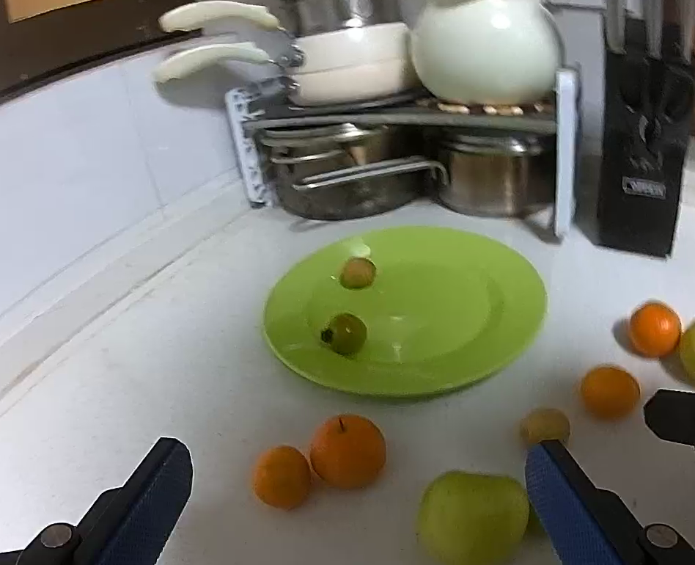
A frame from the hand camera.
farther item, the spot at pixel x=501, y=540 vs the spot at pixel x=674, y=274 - The spot at pixel x=674, y=274
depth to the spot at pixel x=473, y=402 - 26.5 cm
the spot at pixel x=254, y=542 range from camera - 20.3 cm
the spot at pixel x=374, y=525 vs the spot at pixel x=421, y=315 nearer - The spot at pixel x=374, y=525
